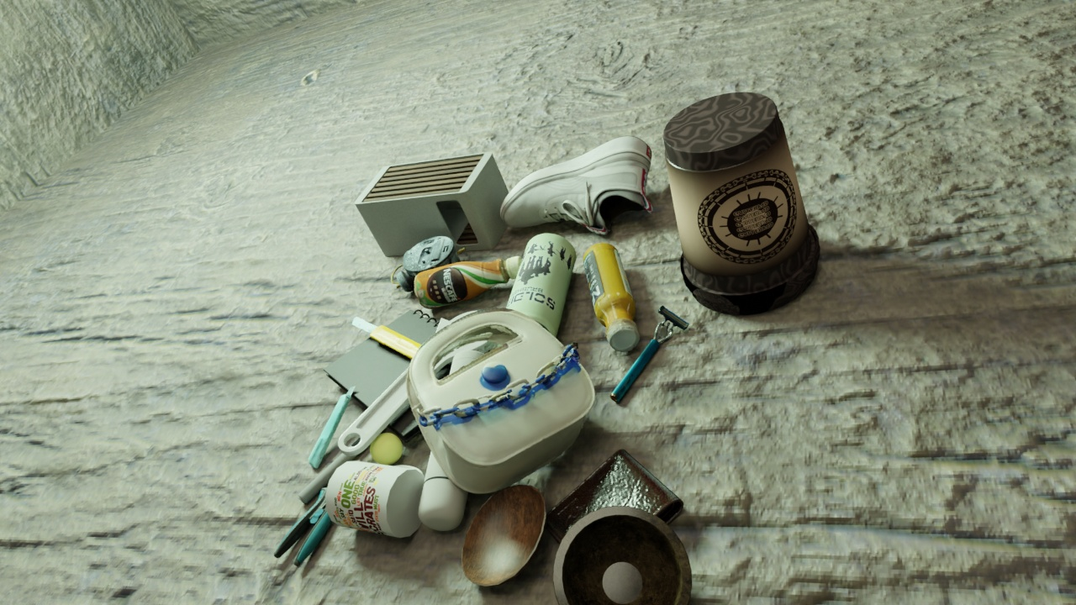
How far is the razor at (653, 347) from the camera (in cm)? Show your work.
Edges: (682, 318), (610, 398)
True size across the view ≈ 13.1 cm
Apparent size = √((682 − 610)² + (398 − 318)²) = 108 px
Focal length ≈ 770 px
Distance from the camera = focal length × true size ÷ apparent size = 770 × 13.1 ÷ 108 = 93.4 cm
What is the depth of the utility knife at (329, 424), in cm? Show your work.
Edges: (351, 387), (311, 467)
True size across the view ≈ 11.9 cm
Apparent size = √((351 − 311)² + (467 − 387)²) = 89 px
Distance from the camera = focal length × true size ÷ apparent size = 770 × 11.9 ÷ 89 = 103.0 cm
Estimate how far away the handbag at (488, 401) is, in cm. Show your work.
Edges: (420, 430), (578, 351)
True size across the view ≈ 19.9 cm
Apparent size = √((578 − 420)² + (430 − 351)²) = 177 px
Distance from the camera = focal length × true size ÷ apparent size = 770 × 19.9 ÷ 177 = 86.6 cm
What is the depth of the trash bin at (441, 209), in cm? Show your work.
Edges: (357, 209), (508, 190)
True size across the view ≈ 25.9 cm
Apparent size = √((508 − 357)² + (209 − 190)²) = 152 px
Distance from the camera = focal length × true size ÷ apparent size = 770 × 25.9 ÷ 152 = 131.2 cm
